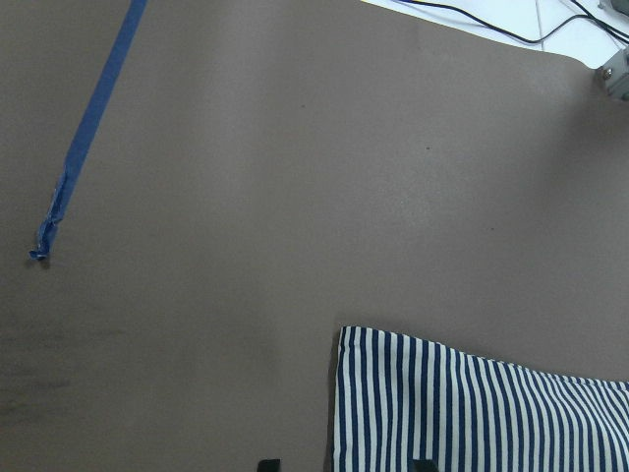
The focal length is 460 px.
> Which lies at a shorter distance from the camera: point (525,83) or point (34,327)?
Point (34,327)
> If I'm looking through this camera, how far away is point (147,97) (cm)?
28.1 cm
> the depth at point (229,140) (cm)?
28.3 cm
> From the camera, how far is point (291,324) (cm)?
24.8 cm
> Which of point (94,456) or point (556,131) is the shorter distance from the camera?
Point (94,456)
> Any idea how far point (525,83) is from point (556,131) (cm)?
4.7 cm
